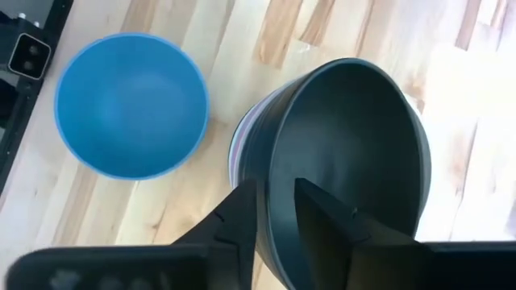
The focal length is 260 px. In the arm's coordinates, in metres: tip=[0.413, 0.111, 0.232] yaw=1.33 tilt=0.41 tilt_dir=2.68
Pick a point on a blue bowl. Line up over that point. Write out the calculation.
Blue bowl: pixel (131, 109)
Spot straight below the gripper: (247, 166)
Error right in the image ≈ -0.143 m
Error up in the image ≈ 0.069 m
Image right, in the arm's axes = (cos(yaw), sin(yaw)) = (cos(1.33), sin(1.33)) = (0.238, 0.971)
Image up, in the arm's axes = (-sin(yaw), cos(yaw)) = (-0.971, 0.238)
Move = error right × image right + error up × image up = -0.143 × (0.238, 0.971) + 0.069 × (-0.971, 0.238) = (-0.101, -0.122) m
Goal = tip + move = (0.413, 0.111) + (-0.101, -0.122) = (0.312, -0.011) m
Length of the move = √((-0.101)² + (-0.122)²) = 0.158 m
Lined up before moving (within 0.02 m)? 0.158 ≥ 0.02, so no
